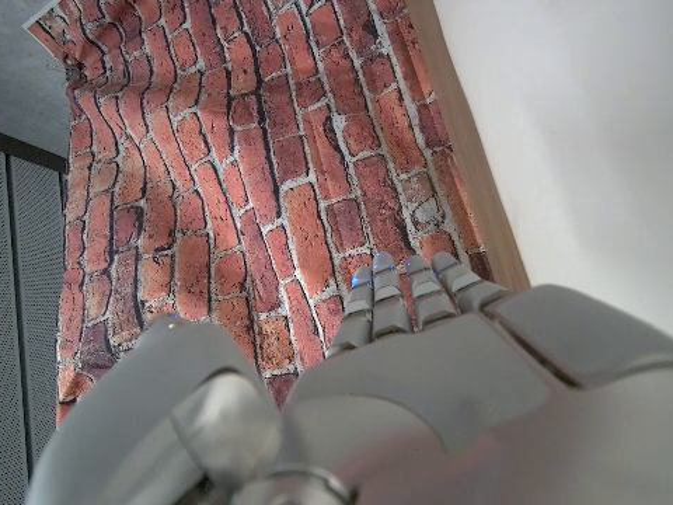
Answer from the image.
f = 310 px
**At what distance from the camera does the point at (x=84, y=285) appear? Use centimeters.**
66 cm

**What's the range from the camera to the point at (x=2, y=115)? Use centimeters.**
124 cm

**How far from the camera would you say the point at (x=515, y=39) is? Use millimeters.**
245 mm

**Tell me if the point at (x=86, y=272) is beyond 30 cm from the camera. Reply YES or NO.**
YES

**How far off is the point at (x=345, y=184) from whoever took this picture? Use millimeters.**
577 mm

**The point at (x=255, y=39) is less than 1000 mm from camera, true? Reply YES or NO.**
YES

